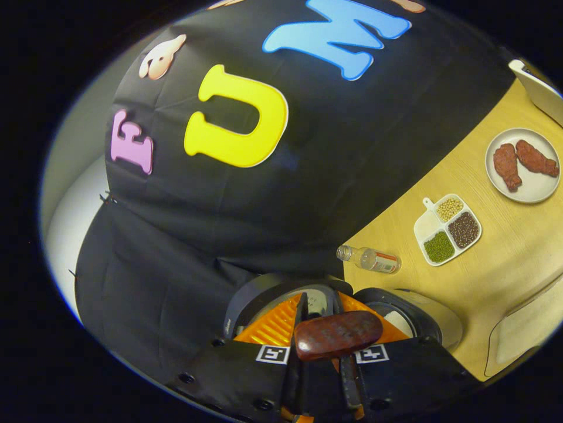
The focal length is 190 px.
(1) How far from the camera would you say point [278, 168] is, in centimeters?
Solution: 54.4 cm
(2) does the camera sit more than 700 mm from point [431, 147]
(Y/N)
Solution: N
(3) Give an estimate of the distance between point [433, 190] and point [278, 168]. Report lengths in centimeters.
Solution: 45.5 cm
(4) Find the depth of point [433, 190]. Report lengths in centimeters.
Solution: 38.5 cm
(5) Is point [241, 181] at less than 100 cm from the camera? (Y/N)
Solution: Y
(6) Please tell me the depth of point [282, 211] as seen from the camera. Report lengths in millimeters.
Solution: 655 mm
